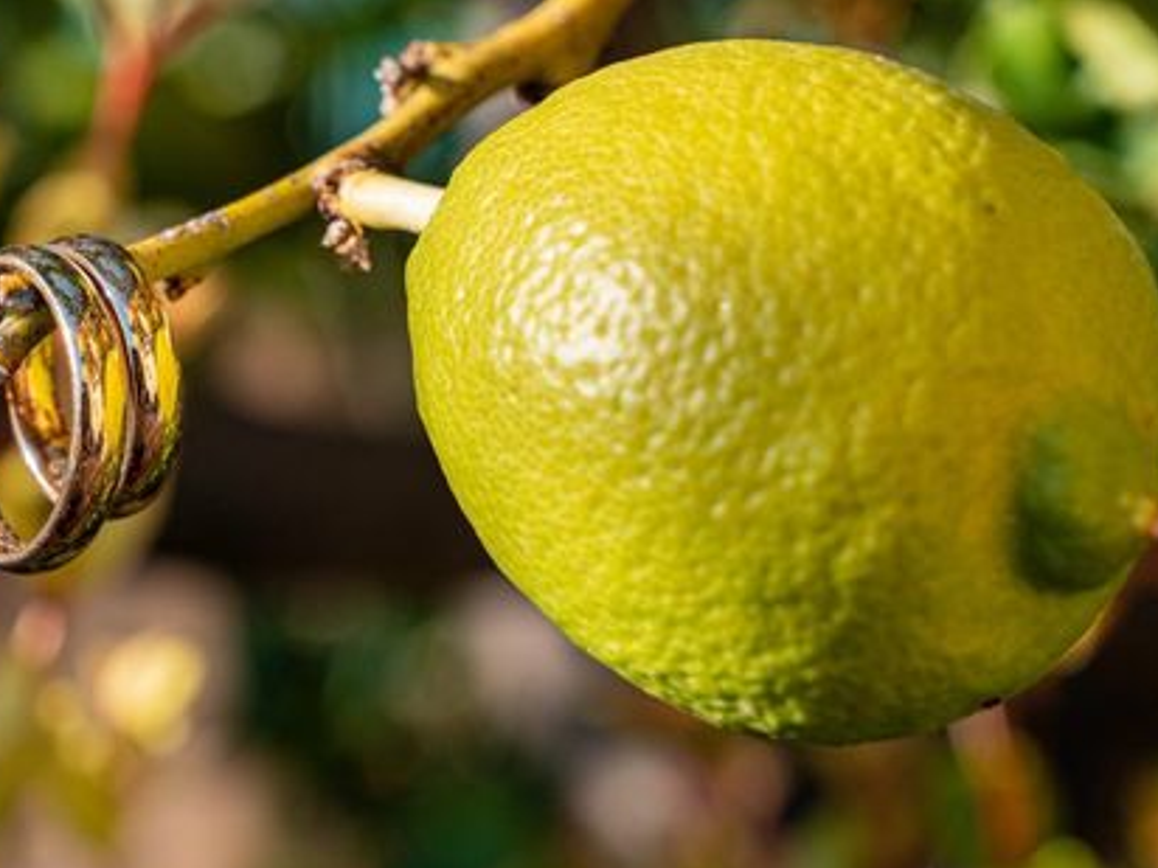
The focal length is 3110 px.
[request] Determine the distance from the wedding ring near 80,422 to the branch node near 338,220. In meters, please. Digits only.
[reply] 0.029
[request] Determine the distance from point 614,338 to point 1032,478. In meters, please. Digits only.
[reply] 0.028
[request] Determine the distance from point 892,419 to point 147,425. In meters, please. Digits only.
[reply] 0.047
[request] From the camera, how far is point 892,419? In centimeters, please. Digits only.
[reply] 19.6
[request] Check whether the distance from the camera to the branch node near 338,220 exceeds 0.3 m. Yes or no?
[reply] No.
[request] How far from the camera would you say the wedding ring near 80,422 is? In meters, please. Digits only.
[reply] 0.189
